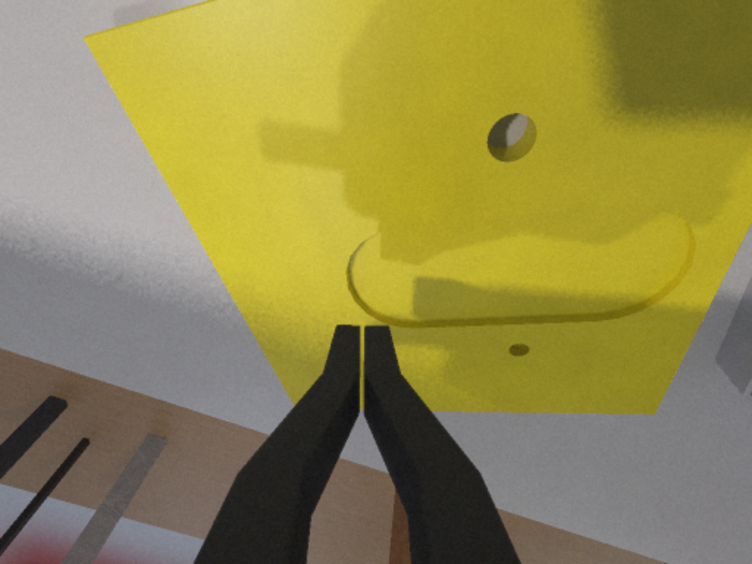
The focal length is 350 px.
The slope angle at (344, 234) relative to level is 0°.
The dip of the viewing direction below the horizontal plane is 51°.
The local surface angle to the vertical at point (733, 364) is 0°.
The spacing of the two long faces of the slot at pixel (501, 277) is 5cm.
